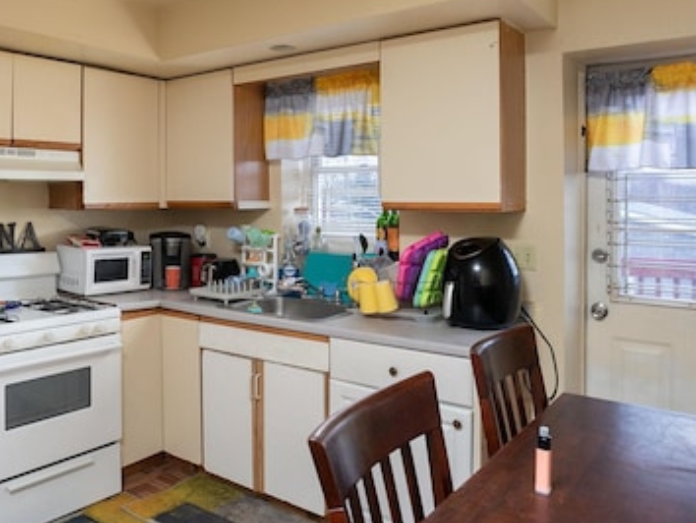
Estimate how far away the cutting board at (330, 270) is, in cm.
309.0
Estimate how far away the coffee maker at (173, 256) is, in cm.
337.9
